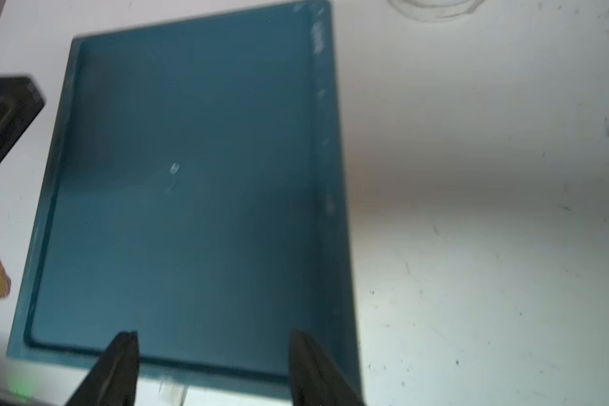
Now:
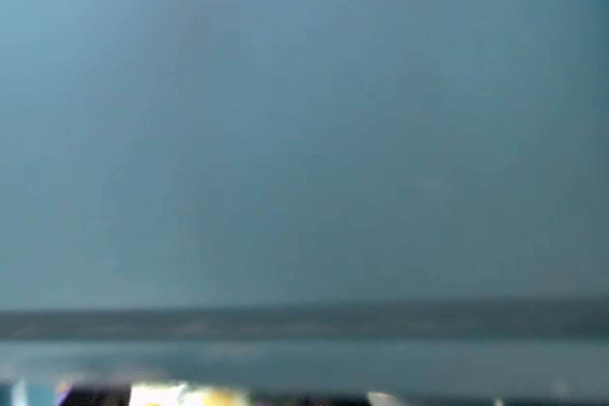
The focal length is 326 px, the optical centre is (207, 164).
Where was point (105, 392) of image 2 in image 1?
on the gripper
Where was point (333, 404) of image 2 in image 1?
on the gripper
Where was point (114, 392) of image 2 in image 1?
on the gripper
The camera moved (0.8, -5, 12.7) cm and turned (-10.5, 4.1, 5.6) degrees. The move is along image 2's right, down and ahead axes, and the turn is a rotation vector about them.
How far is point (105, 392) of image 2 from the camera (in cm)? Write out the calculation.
Match in image 1: it moves with the camera, so can't triangulate
Estimated depth ~ 7.1 cm
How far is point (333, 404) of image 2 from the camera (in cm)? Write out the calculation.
Match in image 1: it moves with the camera, so can't triangulate
Estimated depth ~ 6.7 cm
